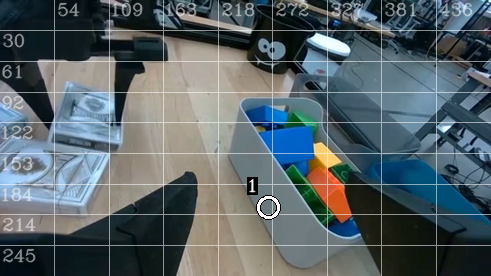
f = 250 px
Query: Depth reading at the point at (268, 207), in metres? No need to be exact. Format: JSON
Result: {"estimate_m": 0.26}
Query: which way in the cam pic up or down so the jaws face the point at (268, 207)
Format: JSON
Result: {"estimate": "down"}
